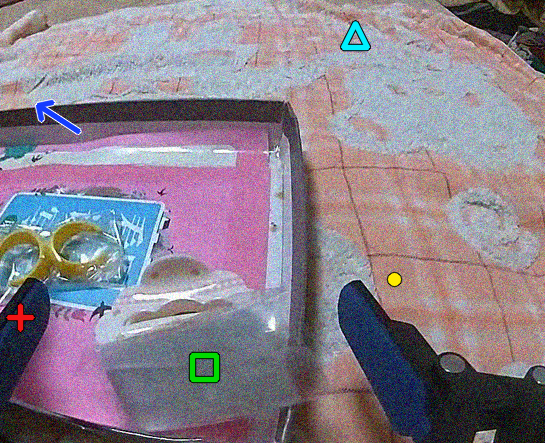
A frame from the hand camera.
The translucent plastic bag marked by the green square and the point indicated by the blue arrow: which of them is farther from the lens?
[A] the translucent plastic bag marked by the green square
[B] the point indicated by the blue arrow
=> B
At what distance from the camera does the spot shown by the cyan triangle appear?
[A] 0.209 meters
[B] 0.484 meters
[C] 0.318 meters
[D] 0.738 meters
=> B
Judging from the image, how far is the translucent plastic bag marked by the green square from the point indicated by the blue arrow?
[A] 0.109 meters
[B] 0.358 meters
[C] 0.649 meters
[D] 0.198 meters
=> B
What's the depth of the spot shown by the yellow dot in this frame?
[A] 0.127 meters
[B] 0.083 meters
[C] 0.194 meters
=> C
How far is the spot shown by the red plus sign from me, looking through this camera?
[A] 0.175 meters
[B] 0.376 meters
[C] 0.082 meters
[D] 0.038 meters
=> C
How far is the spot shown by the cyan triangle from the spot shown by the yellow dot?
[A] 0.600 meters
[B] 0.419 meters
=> B
